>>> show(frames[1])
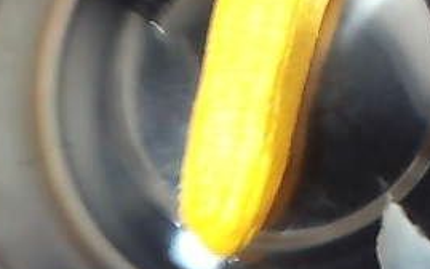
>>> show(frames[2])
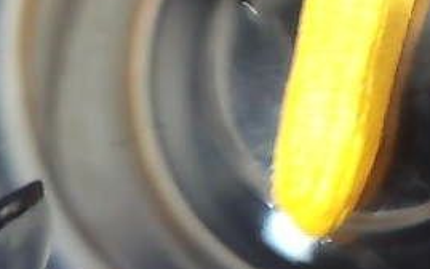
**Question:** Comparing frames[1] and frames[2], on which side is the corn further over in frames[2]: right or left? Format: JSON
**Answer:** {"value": "right"}

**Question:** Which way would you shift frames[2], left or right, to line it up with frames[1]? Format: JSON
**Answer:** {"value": "left"}

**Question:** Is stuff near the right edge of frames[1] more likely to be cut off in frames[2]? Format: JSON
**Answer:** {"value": "yes"}

